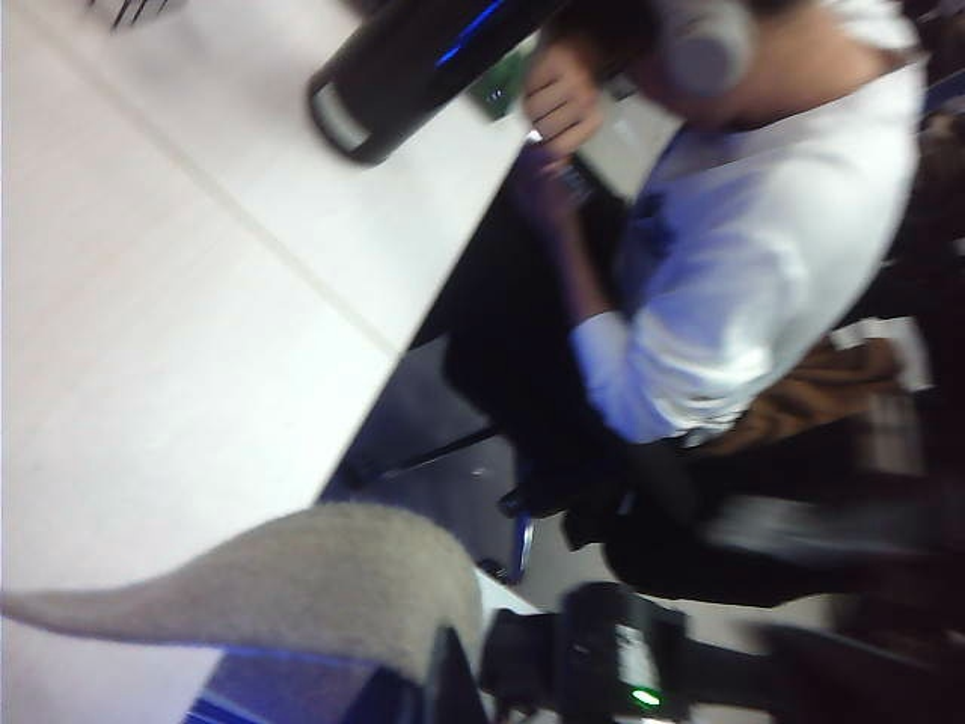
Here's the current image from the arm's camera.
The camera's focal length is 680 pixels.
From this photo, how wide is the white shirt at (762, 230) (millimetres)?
277 mm
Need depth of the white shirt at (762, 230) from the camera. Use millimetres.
651 mm
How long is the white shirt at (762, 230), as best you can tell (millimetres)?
431 mm
